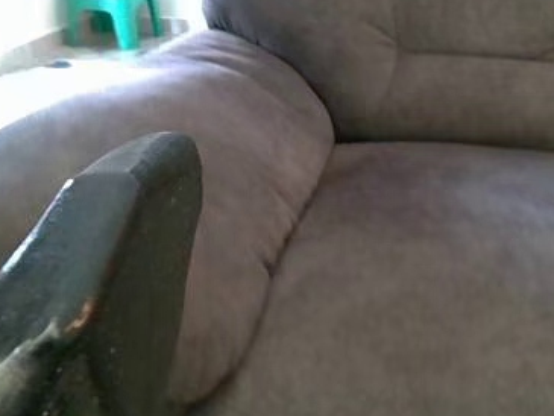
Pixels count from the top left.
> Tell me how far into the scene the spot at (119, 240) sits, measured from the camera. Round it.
7 centimeters
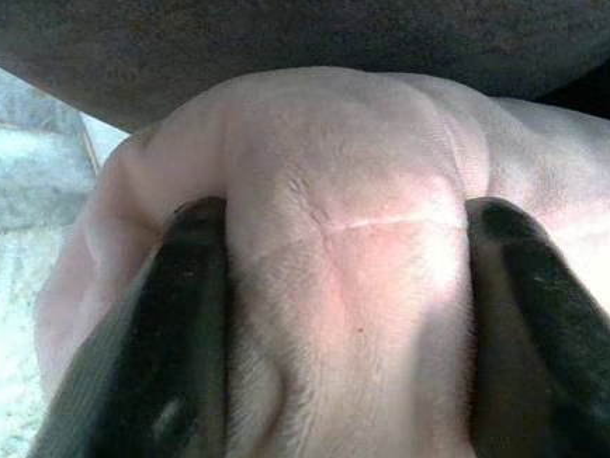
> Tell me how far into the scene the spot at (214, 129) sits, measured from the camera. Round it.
10 centimeters
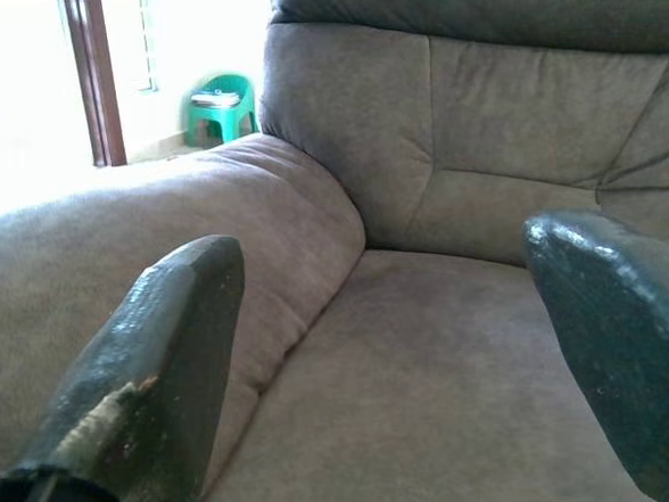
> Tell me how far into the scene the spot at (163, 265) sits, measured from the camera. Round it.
8 centimeters
